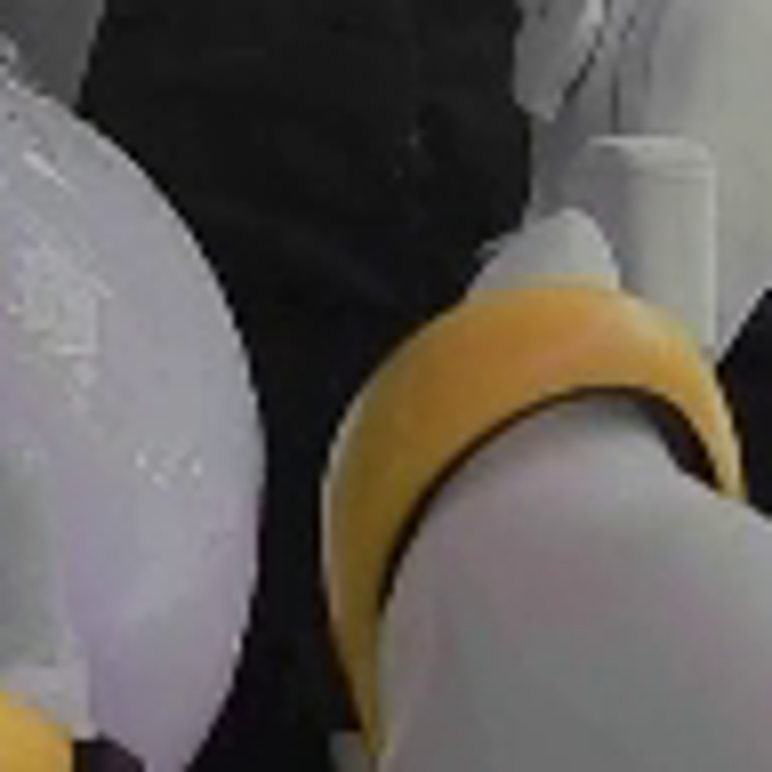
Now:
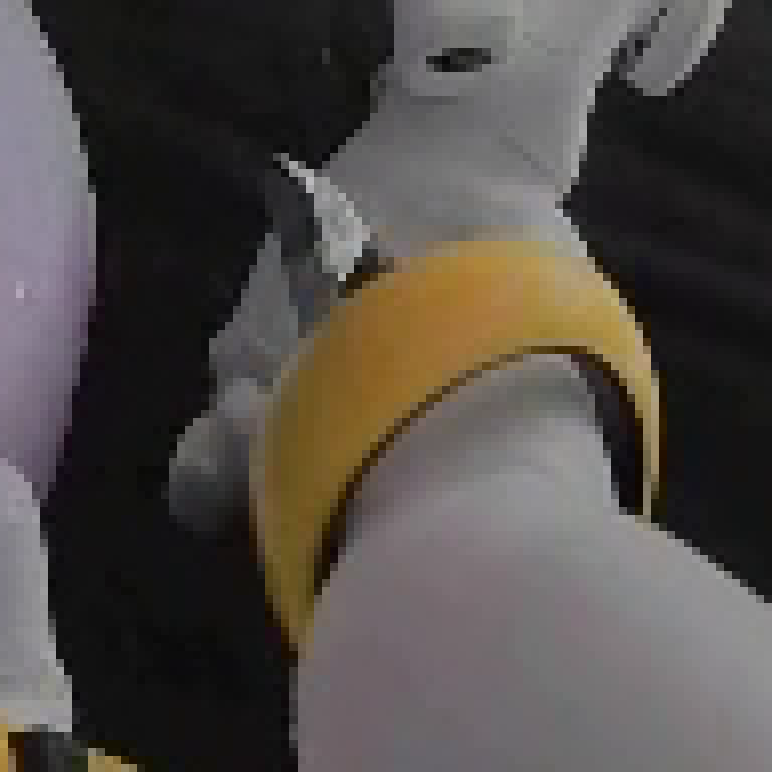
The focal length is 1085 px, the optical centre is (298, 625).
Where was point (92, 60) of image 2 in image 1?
[200, 191]
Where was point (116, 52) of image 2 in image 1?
[215, 161]
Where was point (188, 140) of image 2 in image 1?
[280, 241]
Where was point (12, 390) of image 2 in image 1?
[208, 629]
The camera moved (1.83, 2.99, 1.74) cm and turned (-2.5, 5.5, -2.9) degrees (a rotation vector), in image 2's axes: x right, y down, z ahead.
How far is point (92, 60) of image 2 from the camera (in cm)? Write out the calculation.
In image 1: (200, 191)
Lens distortion: too large to triangulate
Estimated depth ~ 108.2 cm
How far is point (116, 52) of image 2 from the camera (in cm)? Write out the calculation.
In image 1: (215, 161)
Lens distortion: too large to triangulate
Estimated depth ~ 110.0 cm
